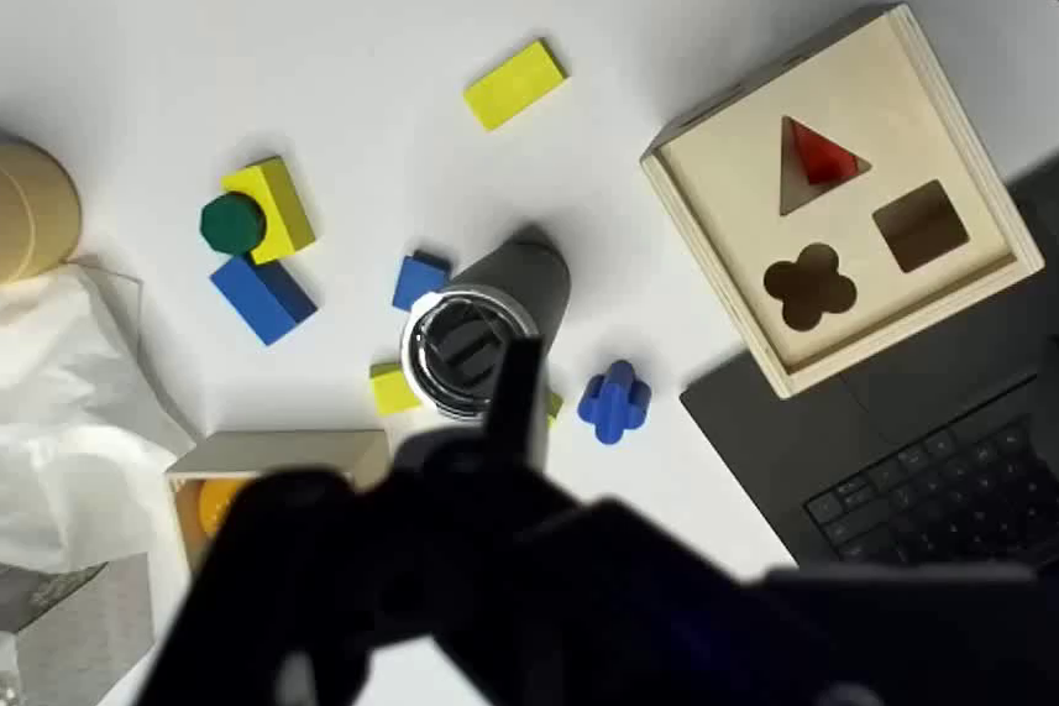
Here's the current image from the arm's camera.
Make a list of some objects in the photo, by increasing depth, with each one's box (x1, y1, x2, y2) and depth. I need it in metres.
1. red triangular block: [788, 117, 861, 185]; 0.448 m
2. wooden shape sorter box: [641, 5, 1043, 398]; 0.460 m
3. silver metal cup: [400, 240, 570, 422]; 0.469 m
4. yellow block: [465, 40, 565, 131]; 0.549 m
5. blue flower-shaped block: [578, 360, 651, 445]; 0.568 m
6. green block: [200, 193, 266, 256]; 0.575 m
7. yellow block: [221, 157, 315, 265]; 0.583 m
8. blue block: [393, 253, 450, 312]; 0.594 m
9. blue block: [211, 256, 316, 346]; 0.596 m
10. open cardboard box: [166, 430, 390, 569]; 0.608 m
11. yellow block: [369, 362, 421, 415]; 0.619 m

